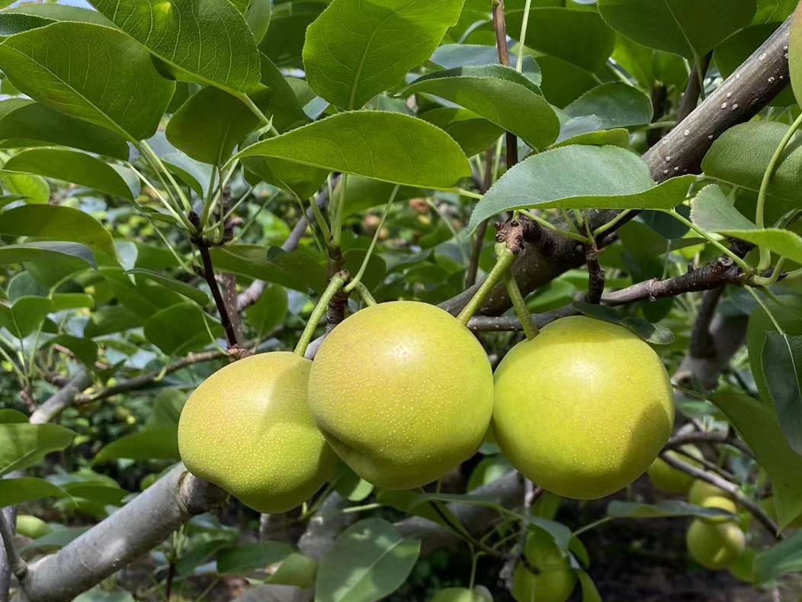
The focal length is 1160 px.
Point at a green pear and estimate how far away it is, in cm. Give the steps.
Location: (401, 393)
Endpoints: (360, 310), (443, 476)
Size in pixels = √((443 − 360)² + (476 − 310)²) = 186 px
Actual size ≈ 7.1 cm
Distance from the camera = focal length × actual size / size in pixels = 1160 × 7.1 / 186 = 44.3 cm
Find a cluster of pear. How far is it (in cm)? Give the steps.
Location: (428, 407)
Endpoints: (179, 423), (669, 395)
Size in pixels = √((669 − 179)² + (423 − 395)²) = 491 px
Actual size ≈ 19.4 cm
Distance from the camera = focal length × actual size / size in pixels = 1160 × 19.4 / 491 = 45.8 cm
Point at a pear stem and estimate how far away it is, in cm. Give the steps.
Location: (488, 282)
Endpoints: (460, 323), (510, 249)
Size in pixels = √((510 − 460)² + (323 − 249)²) = 89 px
Actual size ≈ 3.7 cm
Distance from the camera = focal length × actual size / size in pixels = 1160 × 3.7 / 89 = 48.2 cm
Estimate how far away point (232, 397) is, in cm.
48.6
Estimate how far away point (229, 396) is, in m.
0.486
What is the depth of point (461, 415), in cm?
44.6
